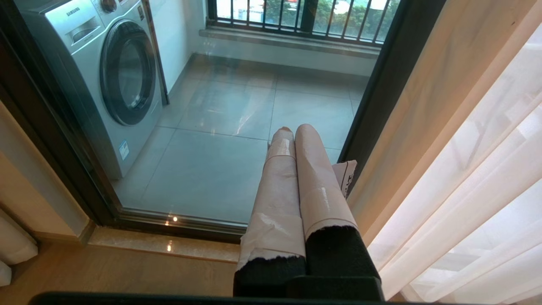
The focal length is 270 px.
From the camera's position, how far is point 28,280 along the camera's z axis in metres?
1.082

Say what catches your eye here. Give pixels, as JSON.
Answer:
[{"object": "sill", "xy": [169, 245]}]

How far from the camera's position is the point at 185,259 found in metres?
1.184

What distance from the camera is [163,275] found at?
113.4cm

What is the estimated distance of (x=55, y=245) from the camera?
1.168m

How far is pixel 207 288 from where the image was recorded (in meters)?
1.118

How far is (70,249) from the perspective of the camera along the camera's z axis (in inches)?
45.71

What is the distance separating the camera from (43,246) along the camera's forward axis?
1.159m
